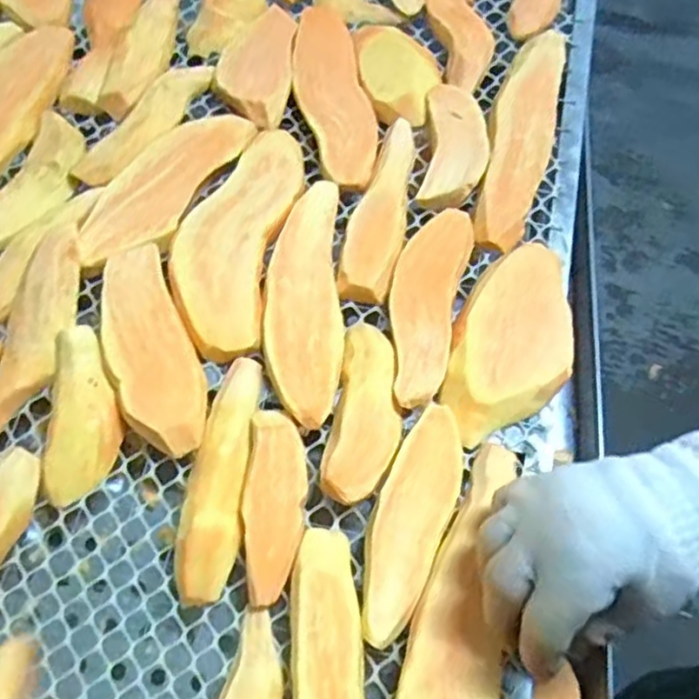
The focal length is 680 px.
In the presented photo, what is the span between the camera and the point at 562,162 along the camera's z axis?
0.59 m

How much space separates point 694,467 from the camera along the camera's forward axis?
357 mm

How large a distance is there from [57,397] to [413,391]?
9.77 inches

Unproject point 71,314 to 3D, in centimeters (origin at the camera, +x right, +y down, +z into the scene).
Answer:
(-20.3, -2.6, 49.2)

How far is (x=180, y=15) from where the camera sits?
0.63 metres

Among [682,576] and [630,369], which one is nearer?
[682,576]

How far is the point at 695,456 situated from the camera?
364mm

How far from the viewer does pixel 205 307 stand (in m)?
0.50

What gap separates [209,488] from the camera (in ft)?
1.48

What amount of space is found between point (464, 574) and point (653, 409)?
1115 mm

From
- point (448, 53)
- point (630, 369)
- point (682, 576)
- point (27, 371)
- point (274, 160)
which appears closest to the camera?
point (682, 576)

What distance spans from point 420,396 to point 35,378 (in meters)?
0.27

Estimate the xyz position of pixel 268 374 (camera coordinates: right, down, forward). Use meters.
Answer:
(-0.060, 0.018, 0.495)

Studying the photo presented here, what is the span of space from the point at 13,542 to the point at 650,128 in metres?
1.59

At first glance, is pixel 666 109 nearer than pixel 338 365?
No

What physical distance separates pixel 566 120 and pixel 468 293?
0.19 meters

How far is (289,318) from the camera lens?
1.639 feet

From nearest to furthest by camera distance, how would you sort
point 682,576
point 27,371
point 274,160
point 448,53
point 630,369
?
point 682,576 → point 27,371 → point 274,160 → point 448,53 → point 630,369

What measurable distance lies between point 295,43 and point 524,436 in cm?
39.7

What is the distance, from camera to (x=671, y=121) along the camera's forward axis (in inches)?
61.52

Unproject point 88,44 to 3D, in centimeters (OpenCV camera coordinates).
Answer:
(-23.5, -27.4, 61.2)

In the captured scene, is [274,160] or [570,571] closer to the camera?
[570,571]

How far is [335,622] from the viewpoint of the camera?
40.9 cm
